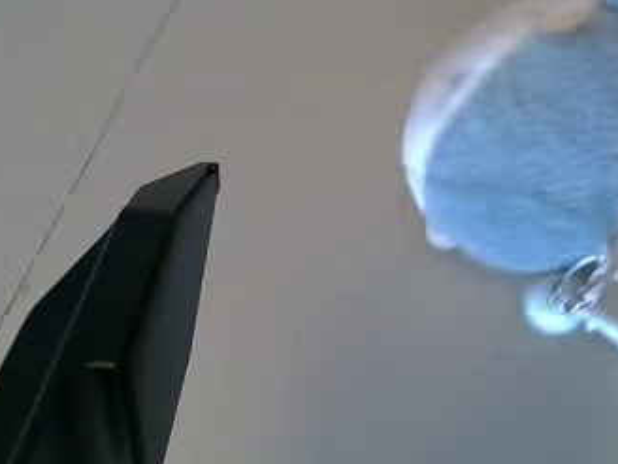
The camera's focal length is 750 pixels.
Input: Find the depth of pixel <394, 153>.
Output: 27.7cm
Input: How much distance lies between pixel <125, 436> and pixel <89, 374>, point to point?
Output: 1.1cm
Input: Depth estimate for pixel <72, 248>, please.
Output: 31.8cm
Input: how far is it pixel <149, 214> to pixel <394, 153>
Output: 18.3cm
Input: From the camera, how far is pixel <4, 408>?
Output: 7.7cm
Input: If you stretched a string from pixel <166, 253> straight to pixel <4, 408>, how long would it be?
Output: 2.8cm
Input: distance camera pixel <149, 214>
Output: 10.4cm
Input: Report the depth value at pixel <125, 436>.
Output: 8.7cm
